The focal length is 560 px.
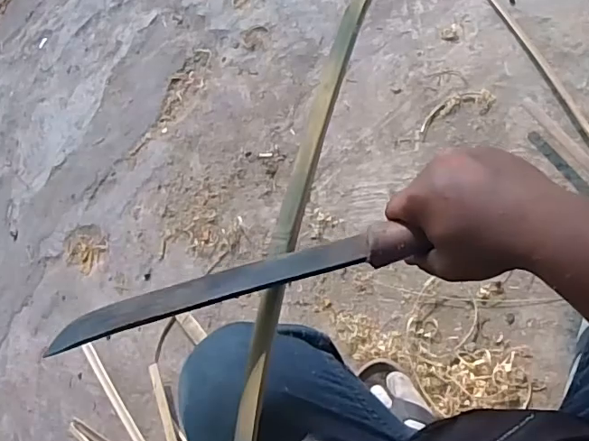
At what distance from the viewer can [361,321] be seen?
81.9 cm

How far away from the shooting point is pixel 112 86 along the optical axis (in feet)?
4.241

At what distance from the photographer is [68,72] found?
1.434 metres

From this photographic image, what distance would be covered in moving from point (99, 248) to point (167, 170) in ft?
0.699

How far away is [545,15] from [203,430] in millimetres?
852

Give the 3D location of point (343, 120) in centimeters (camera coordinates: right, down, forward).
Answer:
(7.9, -17.2, 95.6)

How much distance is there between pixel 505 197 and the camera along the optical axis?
32.3 cm

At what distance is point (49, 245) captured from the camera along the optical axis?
118.8 cm

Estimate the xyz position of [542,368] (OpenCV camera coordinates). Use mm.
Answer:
(334, 200, 680)

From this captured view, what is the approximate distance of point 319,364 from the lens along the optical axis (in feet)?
1.557

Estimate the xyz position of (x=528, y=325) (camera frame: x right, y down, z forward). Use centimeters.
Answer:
(32.2, 14.4, 71.1)

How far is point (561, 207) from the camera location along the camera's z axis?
303mm

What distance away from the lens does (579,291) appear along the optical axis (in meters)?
0.287

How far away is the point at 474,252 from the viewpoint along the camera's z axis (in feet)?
1.104
